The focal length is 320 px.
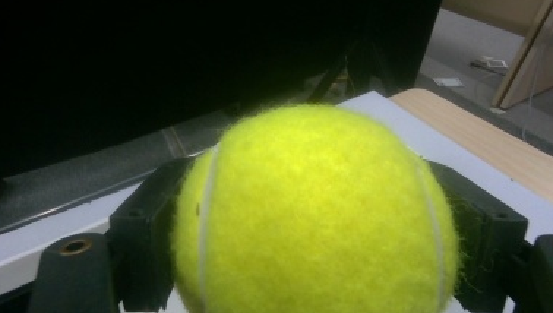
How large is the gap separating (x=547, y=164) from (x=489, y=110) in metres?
1.369

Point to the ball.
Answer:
(315, 221)

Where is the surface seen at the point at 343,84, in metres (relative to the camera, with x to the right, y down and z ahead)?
(0.336, -0.366, 1.609)

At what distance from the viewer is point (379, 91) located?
155.3 cm

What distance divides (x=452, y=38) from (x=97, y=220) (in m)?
2.389

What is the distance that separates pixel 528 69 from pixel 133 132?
1.673 metres

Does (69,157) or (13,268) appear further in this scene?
(69,157)

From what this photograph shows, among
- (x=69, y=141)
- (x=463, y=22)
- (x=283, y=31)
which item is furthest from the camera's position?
(x=463, y=22)

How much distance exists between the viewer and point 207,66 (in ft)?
3.818

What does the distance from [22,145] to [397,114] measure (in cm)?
114.9

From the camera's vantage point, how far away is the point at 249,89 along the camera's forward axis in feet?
4.432

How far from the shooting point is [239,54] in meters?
1.199

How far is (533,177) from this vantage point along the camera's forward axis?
353 mm

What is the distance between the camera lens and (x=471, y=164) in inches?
13.43

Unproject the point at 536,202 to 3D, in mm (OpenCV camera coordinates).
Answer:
(247, 44, 303)

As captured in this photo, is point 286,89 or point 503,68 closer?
point 286,89

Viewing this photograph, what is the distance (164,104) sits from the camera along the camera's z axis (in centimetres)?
118.6

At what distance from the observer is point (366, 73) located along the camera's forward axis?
1446 millimetres
